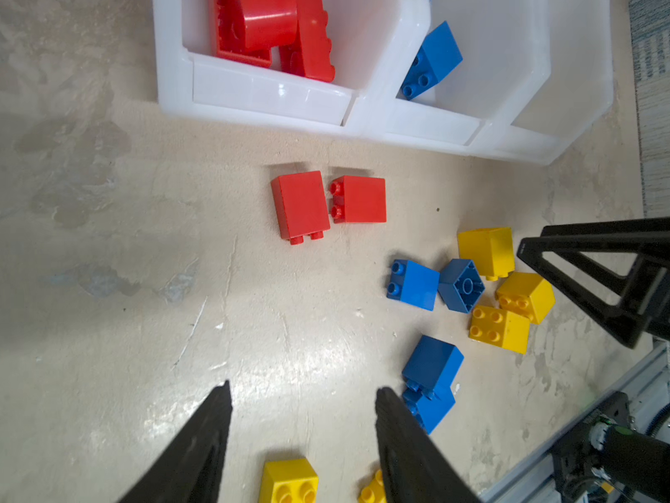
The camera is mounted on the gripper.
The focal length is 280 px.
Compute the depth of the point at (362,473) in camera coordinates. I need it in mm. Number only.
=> 229
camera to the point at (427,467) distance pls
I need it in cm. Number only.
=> 6.5
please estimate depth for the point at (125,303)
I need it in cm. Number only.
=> 14.5
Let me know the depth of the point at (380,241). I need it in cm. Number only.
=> 23.9
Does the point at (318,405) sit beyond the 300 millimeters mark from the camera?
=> no
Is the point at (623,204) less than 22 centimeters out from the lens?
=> no
